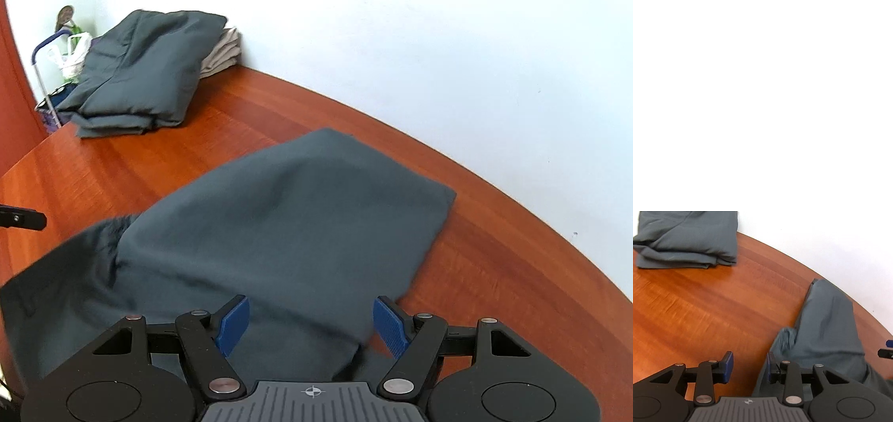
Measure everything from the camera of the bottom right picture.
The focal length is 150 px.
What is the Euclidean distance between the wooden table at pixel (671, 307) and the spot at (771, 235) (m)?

roughly 0.42 m

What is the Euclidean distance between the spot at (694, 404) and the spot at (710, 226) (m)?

roughly 0.33 m

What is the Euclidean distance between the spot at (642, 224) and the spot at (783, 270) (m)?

roughly 0.39 m

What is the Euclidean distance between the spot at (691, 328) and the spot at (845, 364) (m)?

roughly 0.31 m

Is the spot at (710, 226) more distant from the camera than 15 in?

No.

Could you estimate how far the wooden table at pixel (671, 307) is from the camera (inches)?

I'd say 9 in.

